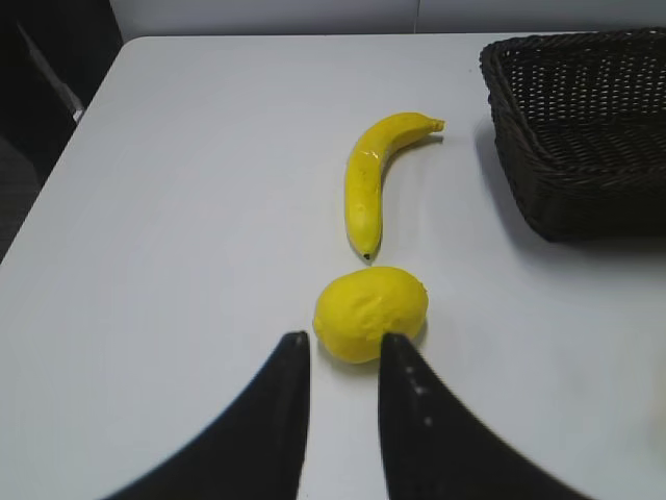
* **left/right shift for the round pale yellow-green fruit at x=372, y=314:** Right by 2.1 centimeters
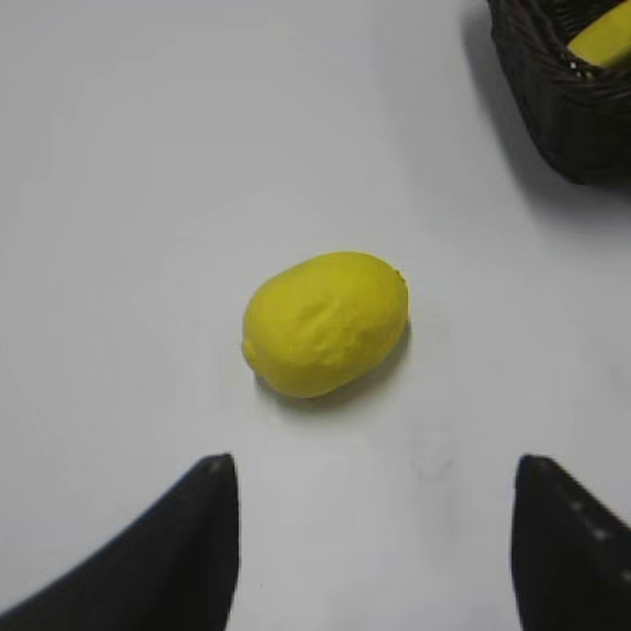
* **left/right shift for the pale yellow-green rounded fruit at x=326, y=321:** Left by 2.0 centimeters
